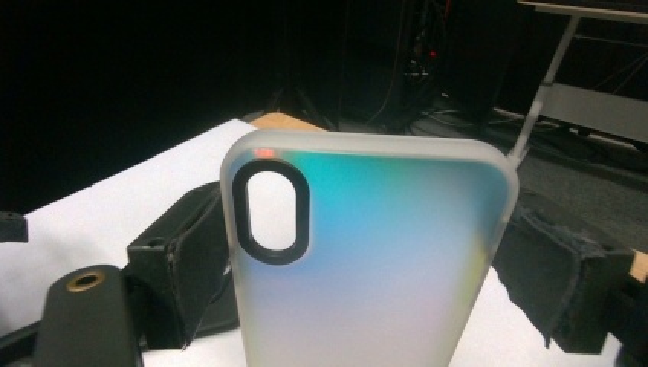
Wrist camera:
Please report the distance between the lens and pixel 135,115. Reply in plain English. It's 1.06 m away.
Which has more distance from the camera: pixel 110,250 or pixel 607,129? Reply in plain English. That's pixel 607,129.
At what distance from the camera does pixel 480,133 appear? Reply in plain English. Estimated at 1.83 m.
How far is it from pixel 135,115 over to pixel 498,220? Reply in plain English. Estimated: 1.19 m.
Which is at less depth: pixel 350,123 or pixel 498,220? Reply in plain English. Closer: pixel 498,220
Report the depth value at pixel 471,112. Reply in plain English. Approximately 1.74 m.
